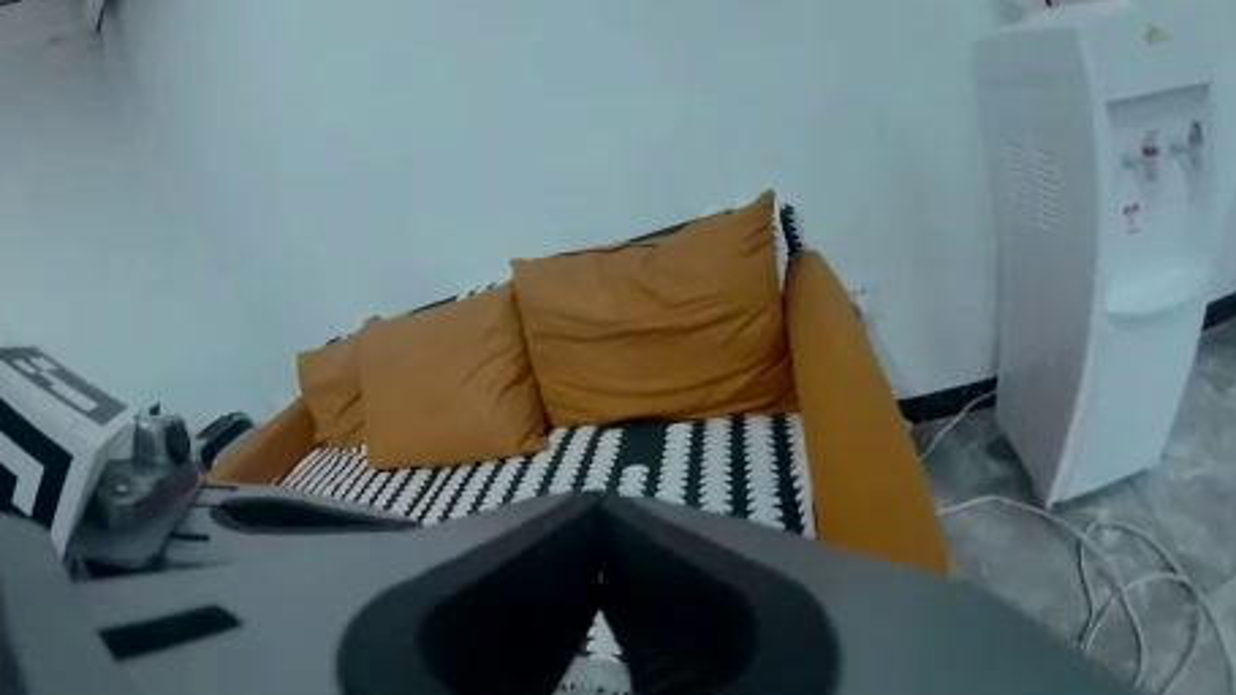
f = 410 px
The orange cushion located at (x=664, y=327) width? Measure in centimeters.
29.8 cm
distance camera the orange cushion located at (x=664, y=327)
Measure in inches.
25.6 in
